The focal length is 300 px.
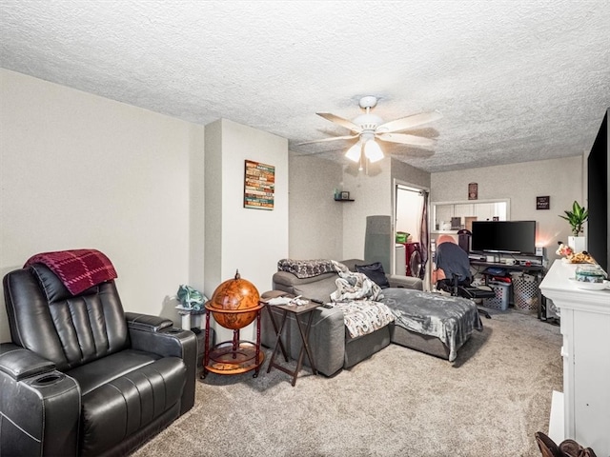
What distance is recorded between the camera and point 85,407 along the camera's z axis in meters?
1.52

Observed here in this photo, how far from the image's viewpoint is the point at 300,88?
2.36m

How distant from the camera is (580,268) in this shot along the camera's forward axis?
180cm

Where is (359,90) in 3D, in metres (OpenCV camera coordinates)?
(0.44, -1.10, 2.40)

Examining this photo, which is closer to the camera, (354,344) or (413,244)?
(354,344)

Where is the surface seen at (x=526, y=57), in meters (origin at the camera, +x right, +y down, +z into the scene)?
(1.43, -1.10, 1.93)

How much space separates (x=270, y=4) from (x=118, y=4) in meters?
0.75

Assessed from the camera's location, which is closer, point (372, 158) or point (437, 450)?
point (437, 450)

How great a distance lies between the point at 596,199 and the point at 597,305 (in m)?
1.26

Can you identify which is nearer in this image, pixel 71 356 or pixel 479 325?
pixel 71 356

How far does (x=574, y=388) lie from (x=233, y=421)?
2.01m

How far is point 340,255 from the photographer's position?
17.0 feet

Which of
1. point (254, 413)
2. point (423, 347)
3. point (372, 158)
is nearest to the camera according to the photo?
point (254, 413)

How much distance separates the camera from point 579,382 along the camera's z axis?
1506 millimetres

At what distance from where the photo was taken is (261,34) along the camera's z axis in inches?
66.7

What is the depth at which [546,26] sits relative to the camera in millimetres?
1618

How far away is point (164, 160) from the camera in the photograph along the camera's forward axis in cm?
303

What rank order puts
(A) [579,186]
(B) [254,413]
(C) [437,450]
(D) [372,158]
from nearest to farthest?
(C) [437,450] → (B) [254,413] → (D) [372,158] → (A) [579,186]

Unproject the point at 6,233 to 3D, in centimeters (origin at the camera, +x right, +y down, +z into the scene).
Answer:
(-213, 4, 213)

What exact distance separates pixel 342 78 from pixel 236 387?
259 centimetres

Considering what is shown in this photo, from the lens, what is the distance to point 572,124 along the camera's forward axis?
10.5ft

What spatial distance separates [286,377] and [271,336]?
685mm

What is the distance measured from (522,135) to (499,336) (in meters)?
2.46
